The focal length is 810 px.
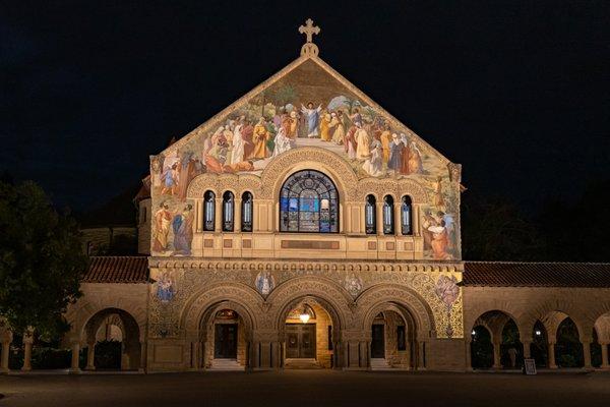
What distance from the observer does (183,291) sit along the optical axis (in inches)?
1369

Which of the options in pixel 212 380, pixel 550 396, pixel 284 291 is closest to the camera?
pixel 550 396

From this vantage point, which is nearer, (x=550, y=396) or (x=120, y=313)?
(x=550, y=396)

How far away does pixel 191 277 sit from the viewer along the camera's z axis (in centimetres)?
3491

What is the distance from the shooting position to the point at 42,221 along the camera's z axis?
1144 inches

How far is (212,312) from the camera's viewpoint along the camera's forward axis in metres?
37.2

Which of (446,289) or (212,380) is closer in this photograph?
(212,380)

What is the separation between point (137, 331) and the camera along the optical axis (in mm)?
39281

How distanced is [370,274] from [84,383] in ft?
44.3

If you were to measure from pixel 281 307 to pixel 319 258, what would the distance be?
107 inches

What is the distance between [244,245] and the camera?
116 feet

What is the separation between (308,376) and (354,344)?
5.51 m

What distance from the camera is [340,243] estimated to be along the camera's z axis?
35.9 meters

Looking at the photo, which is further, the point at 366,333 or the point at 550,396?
the point at 366,333

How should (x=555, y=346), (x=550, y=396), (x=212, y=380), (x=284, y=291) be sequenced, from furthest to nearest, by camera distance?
(x=555, y=346), (x=284, y=291), (x=212, y=380), (x=550, y=396)

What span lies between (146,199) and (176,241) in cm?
1324

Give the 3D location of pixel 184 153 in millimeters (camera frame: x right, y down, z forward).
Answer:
(-5333, -2228, 35781)

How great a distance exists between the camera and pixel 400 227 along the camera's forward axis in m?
36.4

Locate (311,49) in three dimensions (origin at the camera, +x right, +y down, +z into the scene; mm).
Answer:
(306, -7122, 37375)

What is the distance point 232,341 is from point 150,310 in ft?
23.9

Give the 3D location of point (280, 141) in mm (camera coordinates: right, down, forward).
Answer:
(-1116, -2756, 36219)

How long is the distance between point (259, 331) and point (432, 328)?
7.69m

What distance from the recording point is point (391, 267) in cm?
3584
